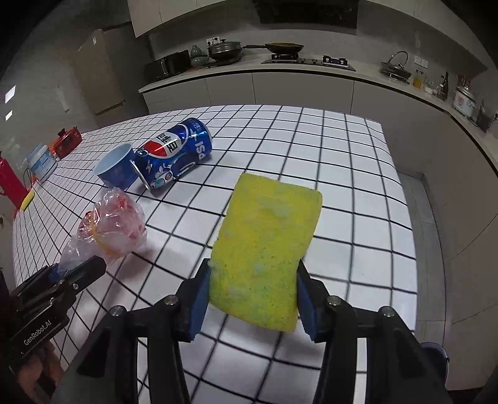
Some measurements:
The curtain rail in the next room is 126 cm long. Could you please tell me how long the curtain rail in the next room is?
The curtain rail in the next room is 126 cm long.
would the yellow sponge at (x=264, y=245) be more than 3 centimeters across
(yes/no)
Yes
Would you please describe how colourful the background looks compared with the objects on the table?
The background looks mostly grey and muted, while several objects on the table are brightly coloured.
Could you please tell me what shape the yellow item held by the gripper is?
Roughly rectangular
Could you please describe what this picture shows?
A gripper holds a yellow sponge above a white table with a dark grid pattern in a kitchen, with a blue can, a blue cup and a crumpled clear plastic bag nearby.
